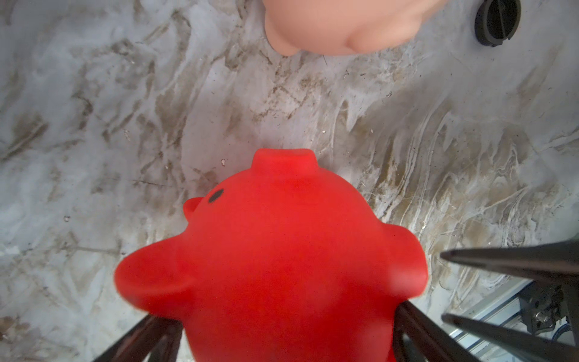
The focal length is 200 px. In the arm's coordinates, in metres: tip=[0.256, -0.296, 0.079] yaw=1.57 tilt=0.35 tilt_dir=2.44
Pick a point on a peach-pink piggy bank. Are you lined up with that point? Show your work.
Peach-pink piggy bank: pixel (322, 26)
Going straight down, the gripper lands at: (266, 238)
Error right in the image ≈ 0.018 m
Error up in the image ≈ 0.111 m
Image right, in the arm's axes = (cos(yaw), sin(yaw)) = (cos(1.57), sin(1.57)) = (0.001, 1.000)
Image up, in the arm's axes = (-sin(yaw), cos(yaw)) = (-1.000, 0.001)
Move = error right × image right + error up × image up = 0.018 × (0.001, 1.000) + 0.111 × (-1.000, 0.001) = (-0.111, 0.018) m
Target = tip + move = (0.256, -0.296) + (-0.111, 0.018) = (0.145, -0.278) m
Distance to move = √((-0.111)² + 0.018²) = 0.112 m
Lined up (within 0.02 m)? 0.112 ≥ 0.02, so no
